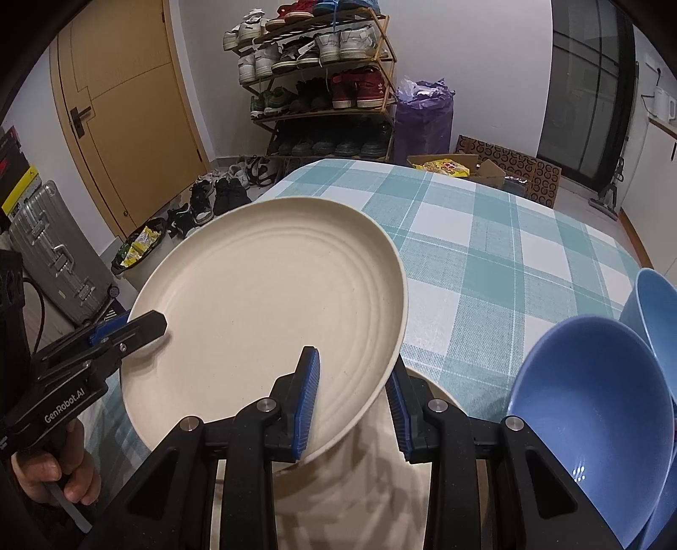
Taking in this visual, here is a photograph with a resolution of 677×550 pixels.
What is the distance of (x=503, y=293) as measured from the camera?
0.787 ft

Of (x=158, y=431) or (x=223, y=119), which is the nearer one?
(x=158, y=431)

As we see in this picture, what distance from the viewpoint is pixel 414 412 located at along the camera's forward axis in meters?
0.075

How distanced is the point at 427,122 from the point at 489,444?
900 mm

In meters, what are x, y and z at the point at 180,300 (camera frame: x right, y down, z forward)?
(-0.132, 0.006, 0.171)

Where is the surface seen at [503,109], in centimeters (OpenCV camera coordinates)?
(63.0, -75.7, 73.0)

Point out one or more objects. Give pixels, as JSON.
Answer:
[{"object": "blue bowls", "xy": [592, 406]}]

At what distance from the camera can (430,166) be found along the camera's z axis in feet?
2.502

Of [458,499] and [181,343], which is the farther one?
[181,343]

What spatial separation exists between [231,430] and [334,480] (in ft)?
0.374

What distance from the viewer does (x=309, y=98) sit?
85.4 centimetres

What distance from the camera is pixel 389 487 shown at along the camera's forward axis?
0.449 feet

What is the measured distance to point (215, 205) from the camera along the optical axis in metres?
1.225

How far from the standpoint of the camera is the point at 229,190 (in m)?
1.205

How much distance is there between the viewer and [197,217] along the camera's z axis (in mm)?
1137

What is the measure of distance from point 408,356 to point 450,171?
0.732 meters

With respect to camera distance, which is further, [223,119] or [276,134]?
[223,119]

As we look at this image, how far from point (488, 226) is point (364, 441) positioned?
303mm
